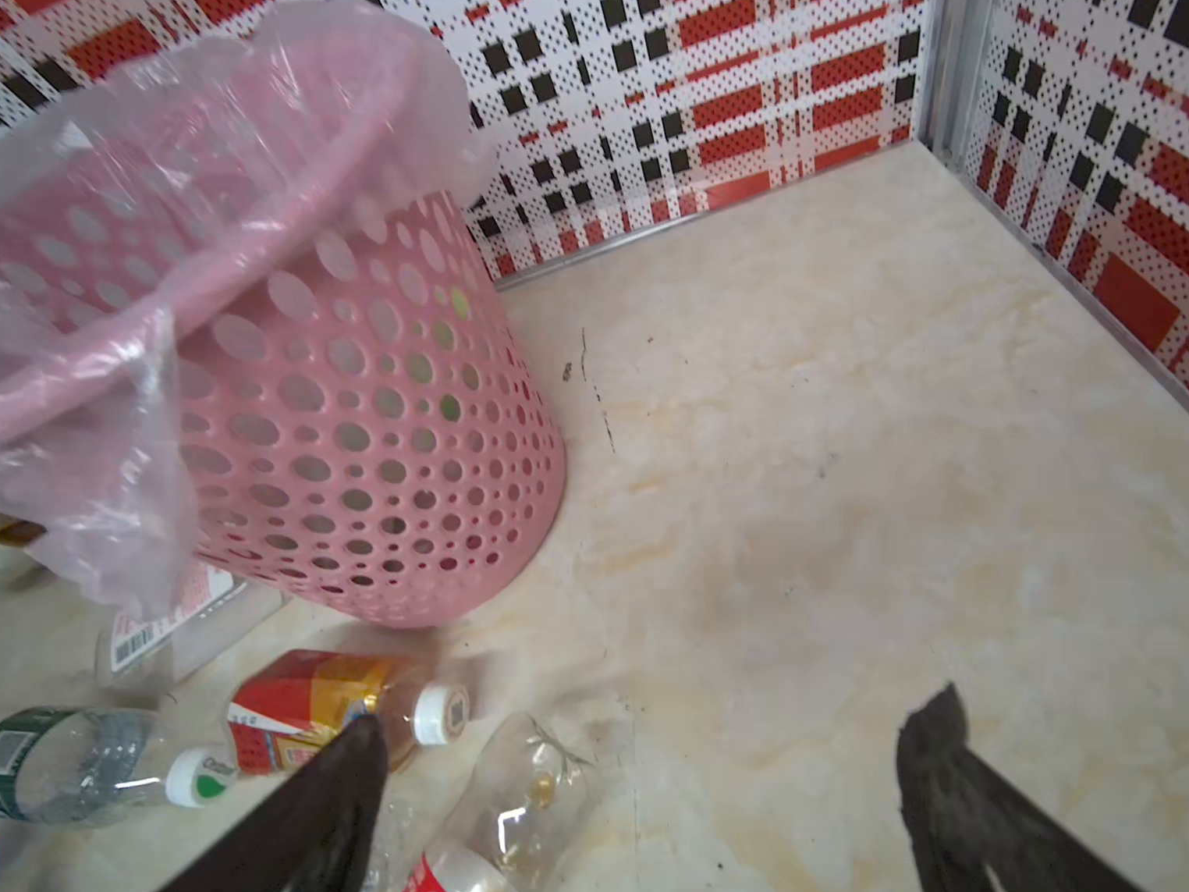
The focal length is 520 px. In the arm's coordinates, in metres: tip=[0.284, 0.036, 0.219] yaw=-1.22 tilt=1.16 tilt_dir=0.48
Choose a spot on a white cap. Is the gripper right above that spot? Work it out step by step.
White cap: at (434, 716)
Where the gripper would land: (751, 851)
Error right in the picture ≈ -0.166 m
Error up in the picture ≈ 0.055 m
Picture right, in the arm's axes = (cos(yaw), sin(yaw)) = (cos(-1.22), sin(-1.22)) = (0.344, -0.939)
Picture up, in the arm's axes = (-sin(yaw), cos(yaw)) = (0.939, 0.344)
Move = error right × picture right + error up × picture up = -0.166 × (0.344, -0.939) + 0.055 × (0.939, 0.344) = (-0.005, 0.175) m
Goal = tip + move = (0.284, 0.036) + (-0.005, 0.175) = (0.279, 0.211) m
Distance to move = √((-0.005)² + 0.175²) = 0.175 m
Lined up (within 0.02 m)? 0.175 ≥ 0.02, so no
